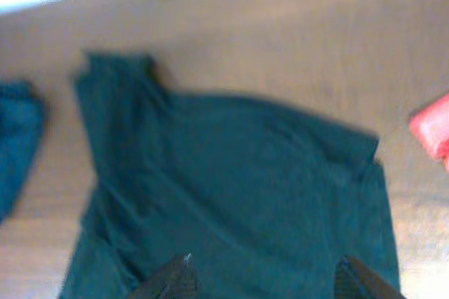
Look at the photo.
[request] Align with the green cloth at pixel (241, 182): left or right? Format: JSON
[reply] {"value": "left"}
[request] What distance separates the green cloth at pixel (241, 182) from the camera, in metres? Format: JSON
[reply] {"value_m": 0.44}
